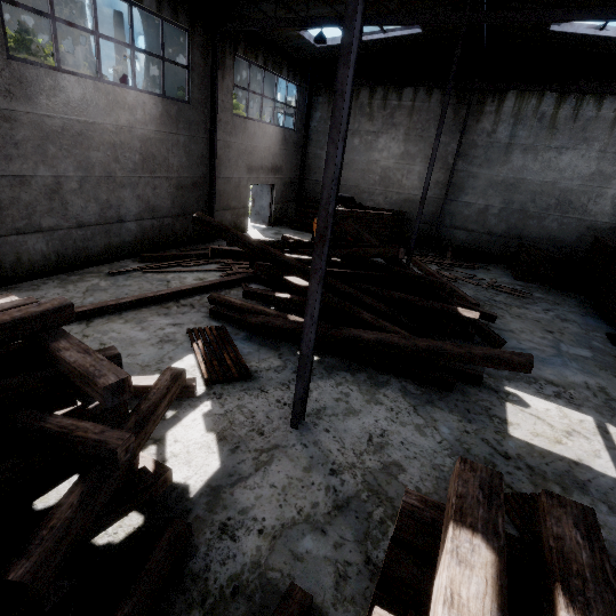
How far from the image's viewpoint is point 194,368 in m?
6.37

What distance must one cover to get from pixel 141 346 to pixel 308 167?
16673 mm

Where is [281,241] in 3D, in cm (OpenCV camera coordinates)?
(-78, -190, 1048)

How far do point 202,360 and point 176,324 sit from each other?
1636 mm

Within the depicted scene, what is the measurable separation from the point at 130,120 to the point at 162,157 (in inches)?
59.4

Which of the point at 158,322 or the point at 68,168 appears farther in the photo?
the point at 68,168

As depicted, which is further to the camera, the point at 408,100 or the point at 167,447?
the point at 408,100

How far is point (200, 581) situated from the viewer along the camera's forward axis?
10.7 feet

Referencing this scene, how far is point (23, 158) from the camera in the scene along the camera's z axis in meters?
8.16

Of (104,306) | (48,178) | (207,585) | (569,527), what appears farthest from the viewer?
(48,178)

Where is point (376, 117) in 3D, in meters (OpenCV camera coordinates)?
(3.39, -9.55, 18.52)

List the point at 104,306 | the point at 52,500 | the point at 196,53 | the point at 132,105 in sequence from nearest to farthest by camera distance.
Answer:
1. the point at 52,500
2. the point at 104,306
3. the point at 132,105
4. the point at 196,53

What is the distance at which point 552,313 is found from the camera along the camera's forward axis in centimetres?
1172

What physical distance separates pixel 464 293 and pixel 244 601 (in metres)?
10.7

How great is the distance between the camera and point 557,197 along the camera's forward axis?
16541 millimetres

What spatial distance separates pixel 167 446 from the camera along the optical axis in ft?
15.3

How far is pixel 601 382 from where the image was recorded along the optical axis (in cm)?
787

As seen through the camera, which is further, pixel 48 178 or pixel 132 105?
pixel 132 105

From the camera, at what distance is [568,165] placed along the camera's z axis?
632 inches

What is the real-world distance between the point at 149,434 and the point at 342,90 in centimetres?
407

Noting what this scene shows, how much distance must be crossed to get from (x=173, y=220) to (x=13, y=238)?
5202mm

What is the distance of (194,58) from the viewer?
1192 cm

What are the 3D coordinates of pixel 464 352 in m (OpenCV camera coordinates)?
(2.66, 0.76, 6.33)
